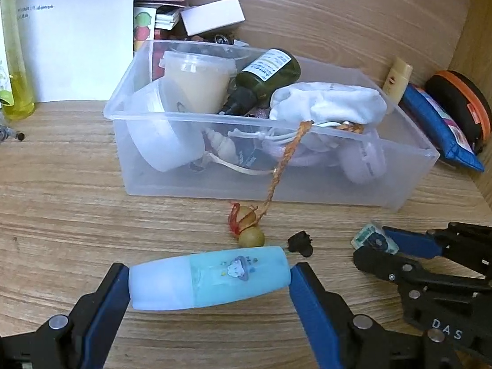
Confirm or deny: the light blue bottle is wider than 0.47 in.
yes
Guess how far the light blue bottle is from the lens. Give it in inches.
Approximately 4.3 in.
